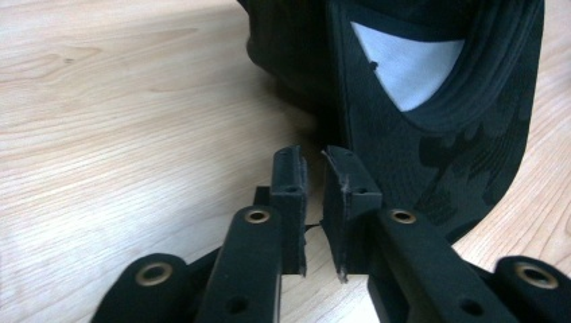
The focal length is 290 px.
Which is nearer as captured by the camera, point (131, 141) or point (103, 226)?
point (103, 226)

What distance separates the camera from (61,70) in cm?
18.6

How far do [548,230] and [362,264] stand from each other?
191mm

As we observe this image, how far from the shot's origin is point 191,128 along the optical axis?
0.598 feet

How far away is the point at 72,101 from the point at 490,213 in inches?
10.85

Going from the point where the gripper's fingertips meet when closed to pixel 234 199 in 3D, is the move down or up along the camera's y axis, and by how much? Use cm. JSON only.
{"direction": "down", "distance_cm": 1.9}

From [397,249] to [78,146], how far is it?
0.568 ft

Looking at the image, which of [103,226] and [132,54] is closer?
[103,226]

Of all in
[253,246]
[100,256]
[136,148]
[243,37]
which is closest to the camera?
[253,246]

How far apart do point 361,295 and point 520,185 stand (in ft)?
0.52

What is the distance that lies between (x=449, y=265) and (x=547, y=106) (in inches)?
12.55

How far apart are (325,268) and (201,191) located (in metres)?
0.08

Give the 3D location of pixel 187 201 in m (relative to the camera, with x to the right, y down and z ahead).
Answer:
(-0.052, 0.021, 0.157)

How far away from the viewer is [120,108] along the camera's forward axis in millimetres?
180

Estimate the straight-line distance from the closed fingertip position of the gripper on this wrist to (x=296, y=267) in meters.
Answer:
0.04

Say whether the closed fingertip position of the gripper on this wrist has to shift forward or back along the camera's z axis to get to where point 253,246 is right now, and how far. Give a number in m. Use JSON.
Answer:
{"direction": "back", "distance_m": 0.050}

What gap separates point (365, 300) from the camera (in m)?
0.15

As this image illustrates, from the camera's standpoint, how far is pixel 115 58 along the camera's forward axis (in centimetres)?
20.0

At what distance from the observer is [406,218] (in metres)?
0.07

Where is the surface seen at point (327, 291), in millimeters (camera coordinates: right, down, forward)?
(21, 65, 145)

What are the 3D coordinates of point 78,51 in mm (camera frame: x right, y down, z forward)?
(-141, -75, 197)

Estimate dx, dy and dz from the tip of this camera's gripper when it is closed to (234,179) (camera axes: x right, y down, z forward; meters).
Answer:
(-0.039, 0.008, 0.058)

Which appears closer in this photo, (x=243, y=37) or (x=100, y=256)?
(x=100, y=256)

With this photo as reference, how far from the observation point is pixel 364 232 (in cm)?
8.0

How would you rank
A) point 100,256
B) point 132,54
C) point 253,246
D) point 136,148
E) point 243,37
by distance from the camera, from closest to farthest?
1. point 253,246
2. point 100,256
3. point 136,148
4. point 132,54
5. point 243,37

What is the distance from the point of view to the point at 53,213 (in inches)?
5.53

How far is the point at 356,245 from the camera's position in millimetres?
81
